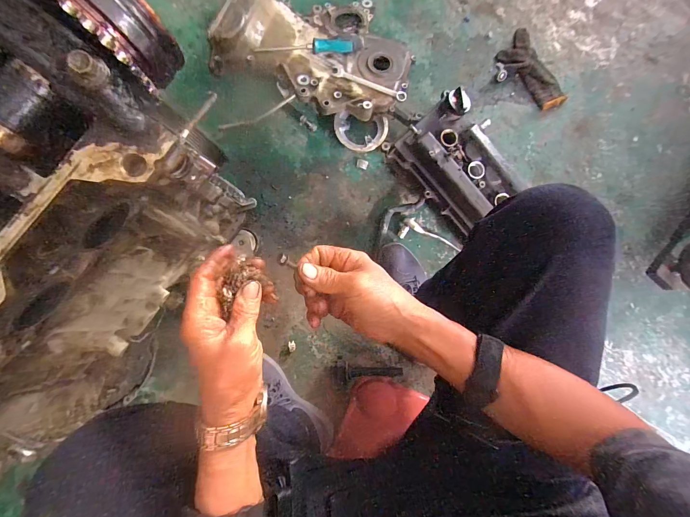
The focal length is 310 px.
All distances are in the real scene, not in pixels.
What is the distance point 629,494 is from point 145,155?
40.4cm

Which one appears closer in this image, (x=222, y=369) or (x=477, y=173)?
(x=222, y=369)

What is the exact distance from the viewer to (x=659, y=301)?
720mm

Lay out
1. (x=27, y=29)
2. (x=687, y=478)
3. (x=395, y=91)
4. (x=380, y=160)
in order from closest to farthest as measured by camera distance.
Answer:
(x=27, y=29)
(x=687, y=478)
(x=395, y=91)
(x=380, y=160)

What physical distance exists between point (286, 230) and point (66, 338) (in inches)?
15.92

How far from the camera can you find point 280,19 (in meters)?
0.64

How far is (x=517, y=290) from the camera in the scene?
39.4 centimetres

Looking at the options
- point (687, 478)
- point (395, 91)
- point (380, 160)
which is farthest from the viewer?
point (380, 160)

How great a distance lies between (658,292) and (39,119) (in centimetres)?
103.7

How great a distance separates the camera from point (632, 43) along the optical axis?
71.9 cm

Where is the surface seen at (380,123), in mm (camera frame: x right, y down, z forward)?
(76, -288, 670)

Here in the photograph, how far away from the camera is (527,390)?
279 millimetres

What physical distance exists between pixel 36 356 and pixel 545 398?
53.8cm

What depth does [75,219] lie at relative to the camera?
8.61 inches

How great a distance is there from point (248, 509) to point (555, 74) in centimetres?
97.1

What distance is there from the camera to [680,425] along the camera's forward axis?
74.8 cm

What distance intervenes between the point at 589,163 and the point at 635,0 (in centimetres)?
38.2

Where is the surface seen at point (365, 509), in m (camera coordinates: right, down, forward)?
(0.022, 0.270, 0.338)

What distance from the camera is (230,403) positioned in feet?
0.80

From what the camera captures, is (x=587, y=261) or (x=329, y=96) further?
(x=329, y=96)

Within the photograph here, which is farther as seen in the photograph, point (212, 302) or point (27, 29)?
point (212, 302)

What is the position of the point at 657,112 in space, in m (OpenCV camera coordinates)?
(0.681, -0.319, 0.684)

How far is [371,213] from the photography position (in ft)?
2.28
